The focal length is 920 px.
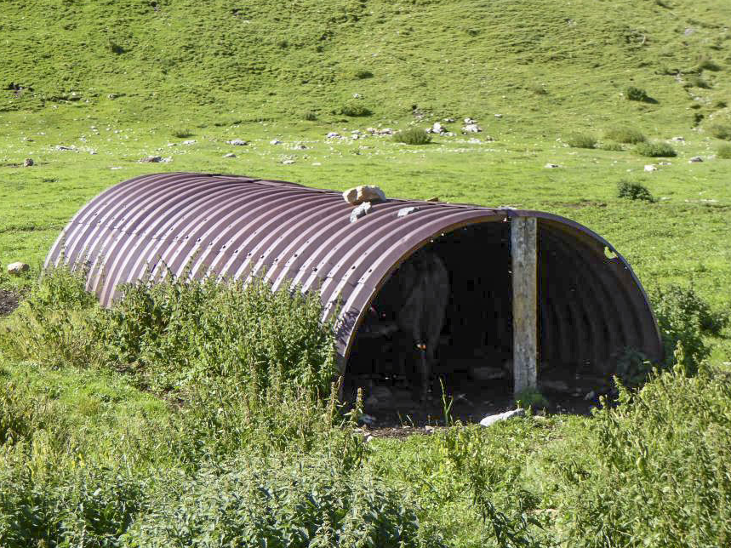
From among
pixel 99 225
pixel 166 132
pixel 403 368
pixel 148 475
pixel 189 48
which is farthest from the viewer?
pixel 189 48

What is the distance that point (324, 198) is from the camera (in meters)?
14.2

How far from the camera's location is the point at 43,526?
6.44 m

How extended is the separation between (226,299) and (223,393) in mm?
1846

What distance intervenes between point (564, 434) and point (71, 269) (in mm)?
9166

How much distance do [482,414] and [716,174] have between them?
24683mm

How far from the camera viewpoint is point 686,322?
12.3m

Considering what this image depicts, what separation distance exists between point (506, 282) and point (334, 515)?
7.95 metres

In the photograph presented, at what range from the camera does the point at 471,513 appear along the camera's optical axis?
705 centimetres

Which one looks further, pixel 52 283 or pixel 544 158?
pixel 544 158

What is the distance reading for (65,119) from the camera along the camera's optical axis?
47440mm

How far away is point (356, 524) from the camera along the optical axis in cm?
595

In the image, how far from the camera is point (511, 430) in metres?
9.79

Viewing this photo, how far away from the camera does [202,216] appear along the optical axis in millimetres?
14021

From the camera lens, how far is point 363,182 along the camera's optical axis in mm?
29050

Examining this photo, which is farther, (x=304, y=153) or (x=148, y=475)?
(x=304, y=153)

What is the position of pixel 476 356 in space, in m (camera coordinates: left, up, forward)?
(-1.66, -1.25, 13.85)

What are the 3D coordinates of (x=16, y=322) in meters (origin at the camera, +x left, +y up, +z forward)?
(5.09, -0.71, 13.50)

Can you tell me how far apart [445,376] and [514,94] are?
4335 cm

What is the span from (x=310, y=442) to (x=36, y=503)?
7.89ft

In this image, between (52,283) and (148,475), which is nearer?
(148,475)

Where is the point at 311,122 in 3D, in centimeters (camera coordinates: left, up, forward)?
(288, 803, 4867)

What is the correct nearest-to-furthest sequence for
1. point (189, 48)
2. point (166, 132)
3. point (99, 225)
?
1. point (99, 225)
2. point (166, 132)
3. point (189, 48)
